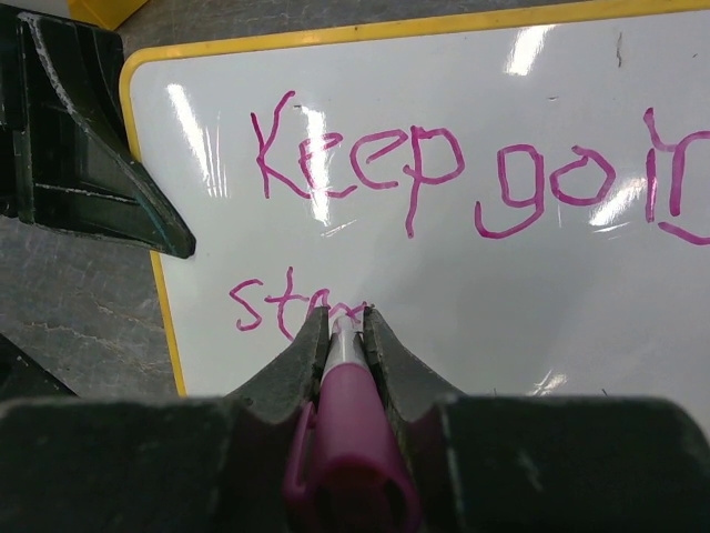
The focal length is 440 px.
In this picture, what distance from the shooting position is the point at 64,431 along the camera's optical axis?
0.109 ft

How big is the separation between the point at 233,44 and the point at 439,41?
9.0 cm

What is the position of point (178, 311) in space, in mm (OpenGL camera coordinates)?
(-101, -26, -250)

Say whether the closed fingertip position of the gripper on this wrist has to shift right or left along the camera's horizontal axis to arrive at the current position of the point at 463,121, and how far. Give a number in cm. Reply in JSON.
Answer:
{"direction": "right", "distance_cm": 4.5}

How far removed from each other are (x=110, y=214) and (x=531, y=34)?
214mm

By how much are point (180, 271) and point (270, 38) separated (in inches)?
5.11

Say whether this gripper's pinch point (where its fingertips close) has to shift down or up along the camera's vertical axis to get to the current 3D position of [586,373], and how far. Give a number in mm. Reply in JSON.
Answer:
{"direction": "down", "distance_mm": 26}

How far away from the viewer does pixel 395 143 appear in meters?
0.178

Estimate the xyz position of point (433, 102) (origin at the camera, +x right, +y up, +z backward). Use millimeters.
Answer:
(31, 64, -168)

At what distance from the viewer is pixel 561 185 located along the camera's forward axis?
0.161 meters

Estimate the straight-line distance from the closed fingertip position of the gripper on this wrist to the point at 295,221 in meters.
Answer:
0.073

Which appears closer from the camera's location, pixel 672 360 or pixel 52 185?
pixel 672 360

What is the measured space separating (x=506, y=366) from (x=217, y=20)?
0.437 m

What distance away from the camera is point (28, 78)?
19.5cm

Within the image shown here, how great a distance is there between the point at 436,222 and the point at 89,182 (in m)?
0.180

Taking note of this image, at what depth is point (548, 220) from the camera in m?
0.166

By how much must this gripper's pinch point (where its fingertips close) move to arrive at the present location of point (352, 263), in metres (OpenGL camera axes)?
(0.002, 0.020, -0.052)

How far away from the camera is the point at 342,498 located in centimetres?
6.5

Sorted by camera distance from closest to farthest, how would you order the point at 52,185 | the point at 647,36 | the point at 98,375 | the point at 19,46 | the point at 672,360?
the point at 647,36
the point at 672,360
the point at 19,46
the point at 52,185
the point at 98,375

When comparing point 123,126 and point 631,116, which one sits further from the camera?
point 123,126

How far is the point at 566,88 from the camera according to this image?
15.1 centimetres

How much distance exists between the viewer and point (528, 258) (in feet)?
0.568

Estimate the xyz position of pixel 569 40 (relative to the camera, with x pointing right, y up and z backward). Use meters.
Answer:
(0.074, 0.077, -0.146)

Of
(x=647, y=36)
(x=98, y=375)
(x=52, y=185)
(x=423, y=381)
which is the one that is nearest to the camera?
(x=423, y=381)

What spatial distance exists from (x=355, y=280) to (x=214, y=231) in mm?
79

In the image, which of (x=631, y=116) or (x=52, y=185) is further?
(x=52, y=185)

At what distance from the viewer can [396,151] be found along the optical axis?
0.586 ft
